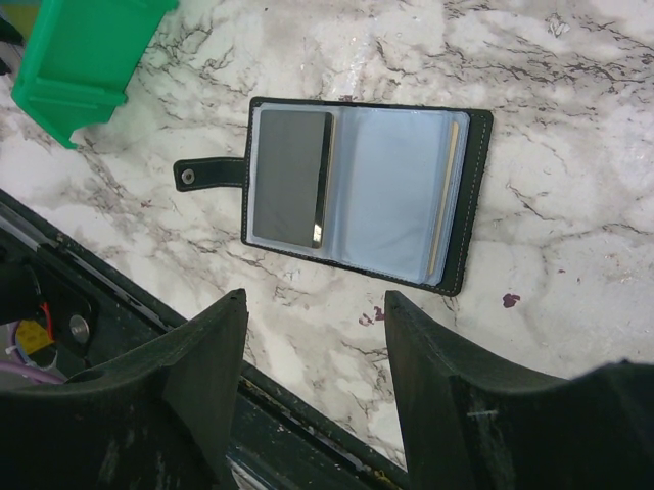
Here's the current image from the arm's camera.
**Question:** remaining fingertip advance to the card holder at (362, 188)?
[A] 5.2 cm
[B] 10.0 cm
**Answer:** [B]

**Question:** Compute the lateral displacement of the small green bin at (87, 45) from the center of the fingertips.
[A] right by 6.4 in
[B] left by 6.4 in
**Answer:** [B]

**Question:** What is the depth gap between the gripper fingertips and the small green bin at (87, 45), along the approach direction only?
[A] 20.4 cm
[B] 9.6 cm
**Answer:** [A]

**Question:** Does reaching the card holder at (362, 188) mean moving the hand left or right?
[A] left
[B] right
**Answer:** [B]

